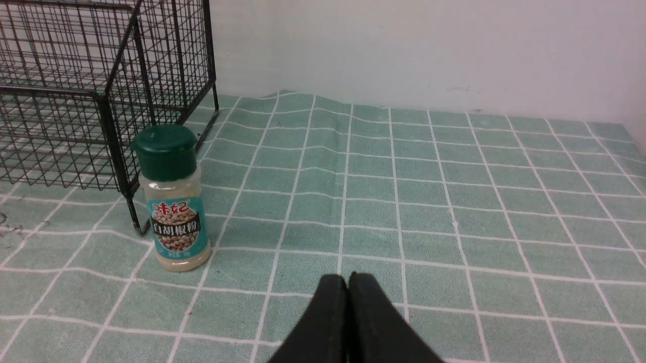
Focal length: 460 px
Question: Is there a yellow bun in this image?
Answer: No

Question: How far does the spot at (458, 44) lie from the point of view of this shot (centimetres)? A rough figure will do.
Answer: Approximately 54 cm.

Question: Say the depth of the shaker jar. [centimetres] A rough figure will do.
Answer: Close to 30 cm.

